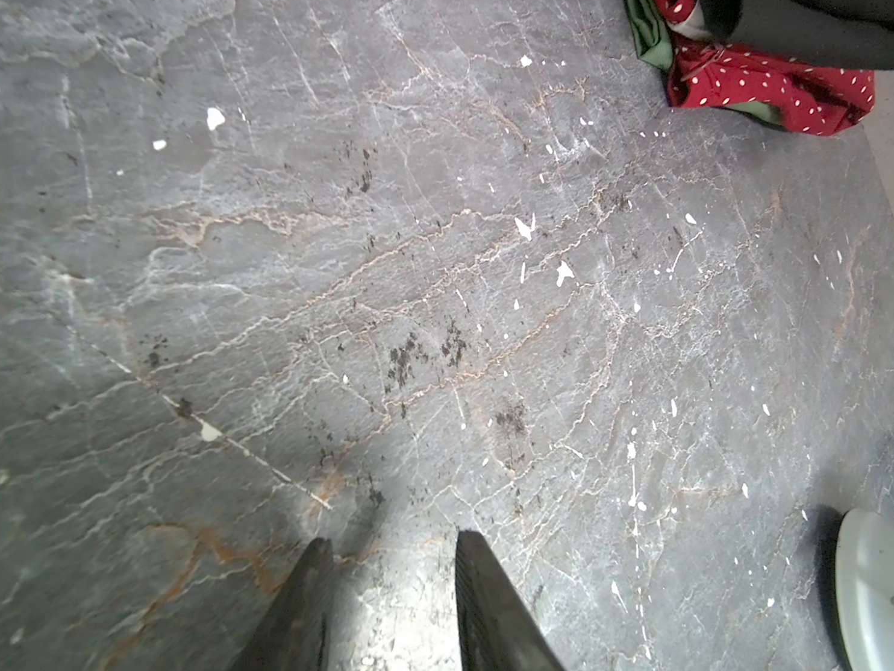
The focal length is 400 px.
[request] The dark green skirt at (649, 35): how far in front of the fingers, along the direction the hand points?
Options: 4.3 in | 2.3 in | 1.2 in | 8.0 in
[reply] 8.0 in
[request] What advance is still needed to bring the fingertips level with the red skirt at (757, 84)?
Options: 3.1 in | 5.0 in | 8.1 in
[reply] 8.1 in
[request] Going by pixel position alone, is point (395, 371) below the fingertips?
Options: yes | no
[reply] no
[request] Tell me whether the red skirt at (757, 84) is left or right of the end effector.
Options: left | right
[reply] right
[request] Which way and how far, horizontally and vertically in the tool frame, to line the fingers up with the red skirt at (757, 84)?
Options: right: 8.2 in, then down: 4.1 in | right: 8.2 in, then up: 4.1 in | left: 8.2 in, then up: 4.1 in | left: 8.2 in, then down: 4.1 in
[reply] right: 8.2 in, then up: 4.1 in
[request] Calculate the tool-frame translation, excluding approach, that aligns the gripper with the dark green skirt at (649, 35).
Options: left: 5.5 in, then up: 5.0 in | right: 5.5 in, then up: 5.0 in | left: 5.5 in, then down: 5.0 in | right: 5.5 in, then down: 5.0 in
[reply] right: 5.5 in, then up: 5.0 in
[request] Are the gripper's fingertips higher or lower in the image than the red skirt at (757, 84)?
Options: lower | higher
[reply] lower
